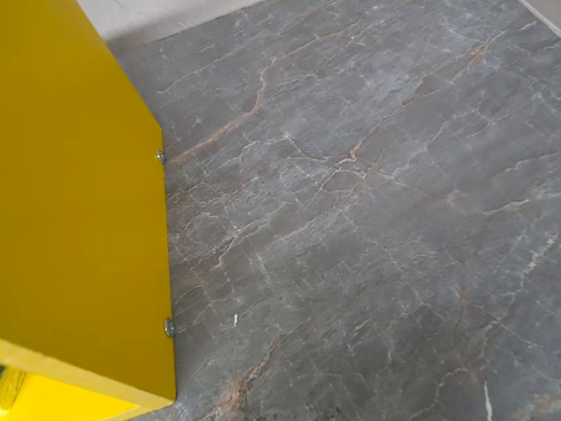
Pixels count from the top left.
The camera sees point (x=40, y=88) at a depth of 17 centimetres.
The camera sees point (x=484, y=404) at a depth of 15 centimetres.
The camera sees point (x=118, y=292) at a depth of 17 centimetres.
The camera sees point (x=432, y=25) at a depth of 30 centimetres.
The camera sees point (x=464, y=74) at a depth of 26 centimetres.
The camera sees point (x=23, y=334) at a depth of 12 centimetres.
